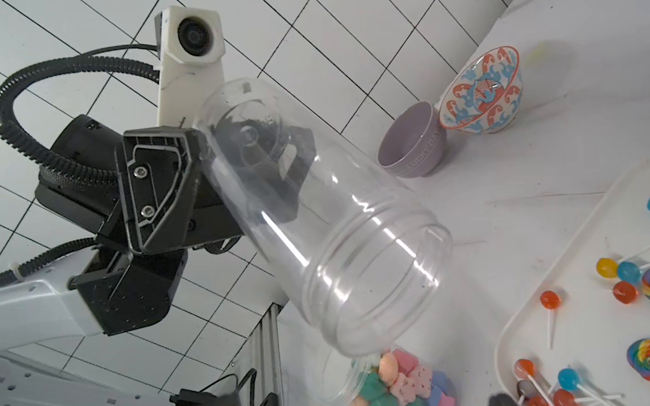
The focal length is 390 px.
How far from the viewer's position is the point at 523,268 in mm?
353

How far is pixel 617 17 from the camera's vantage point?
1.354 ft

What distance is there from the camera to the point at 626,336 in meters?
0.25

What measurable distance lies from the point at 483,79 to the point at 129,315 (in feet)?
1.60

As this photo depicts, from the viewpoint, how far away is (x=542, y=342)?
30.2 cm

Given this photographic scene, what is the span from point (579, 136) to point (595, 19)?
0.17 m

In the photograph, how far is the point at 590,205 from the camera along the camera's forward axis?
32.8cm

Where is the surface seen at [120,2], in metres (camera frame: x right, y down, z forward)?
(-0.290, -0.270, 0.583)

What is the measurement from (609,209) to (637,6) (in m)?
0.25

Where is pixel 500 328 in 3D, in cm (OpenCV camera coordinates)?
(16.2, 10.7, 34.3)

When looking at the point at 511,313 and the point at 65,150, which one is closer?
the point at 65,150

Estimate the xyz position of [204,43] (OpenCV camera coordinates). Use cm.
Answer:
(-7.5, -9.6, 25.5)

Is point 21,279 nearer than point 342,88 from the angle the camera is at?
Yes

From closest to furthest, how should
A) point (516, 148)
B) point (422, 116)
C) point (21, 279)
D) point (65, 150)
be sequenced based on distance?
1. point (65, 150)
2. point (21, 279)
3. point (516, 148)
4. point (422, 116)

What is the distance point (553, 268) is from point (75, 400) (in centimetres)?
49.0

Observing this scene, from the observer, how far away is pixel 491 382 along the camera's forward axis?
0.33 m

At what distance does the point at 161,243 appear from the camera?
0.23 meters

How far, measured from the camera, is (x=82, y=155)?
284mm

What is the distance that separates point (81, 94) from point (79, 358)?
45.2cm

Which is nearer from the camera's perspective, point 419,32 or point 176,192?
point 176,192

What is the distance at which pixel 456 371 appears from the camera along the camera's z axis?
0.36m

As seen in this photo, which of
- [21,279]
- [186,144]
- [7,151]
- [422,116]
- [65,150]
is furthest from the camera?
[7,151]

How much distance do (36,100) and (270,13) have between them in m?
0.36
